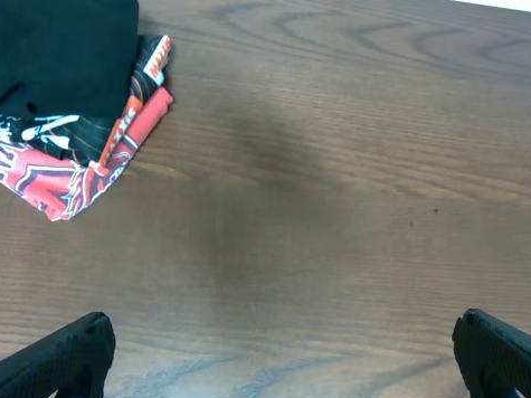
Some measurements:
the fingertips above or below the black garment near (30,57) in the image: below
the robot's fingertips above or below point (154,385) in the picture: above
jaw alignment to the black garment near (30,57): 8.8 inches left; 1.9 inches up
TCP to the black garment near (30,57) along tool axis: 10.5 inches
